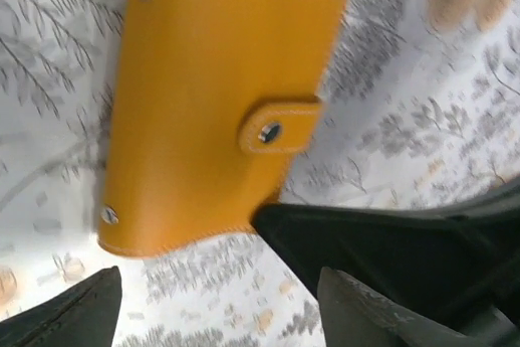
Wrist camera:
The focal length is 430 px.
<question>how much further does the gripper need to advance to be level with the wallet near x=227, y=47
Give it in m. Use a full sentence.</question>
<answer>The fingertips would draw even with the wallet after a forward move of 0.043 metres.</answer>
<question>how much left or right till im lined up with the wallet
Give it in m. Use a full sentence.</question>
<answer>I need to move sideways to line up with the wallet, and the move is 0.002 metres right.</answer>
